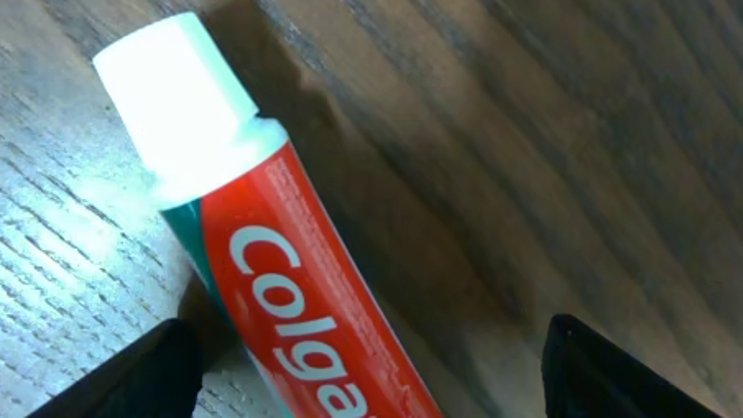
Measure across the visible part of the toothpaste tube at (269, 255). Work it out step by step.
Actual span ≈ 2.0 cm
Edges: (209, 289), (330, 221)
Apparent span = sqrt((330 - 209)^2 + (289 - 221)^2) = 139 px
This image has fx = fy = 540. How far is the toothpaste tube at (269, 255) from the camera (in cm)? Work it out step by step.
Depth = focal length * actual span / apparent span = 540 * 2.0 / 139 = 7.8 cm
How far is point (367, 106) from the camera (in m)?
0.09
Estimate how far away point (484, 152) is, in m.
0.10
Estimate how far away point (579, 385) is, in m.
0.08
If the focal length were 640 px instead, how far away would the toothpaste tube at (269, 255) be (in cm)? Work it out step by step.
Depth = focal length * actual span / apparent span = 640 * 2.0 / 139 = 9.2 cm
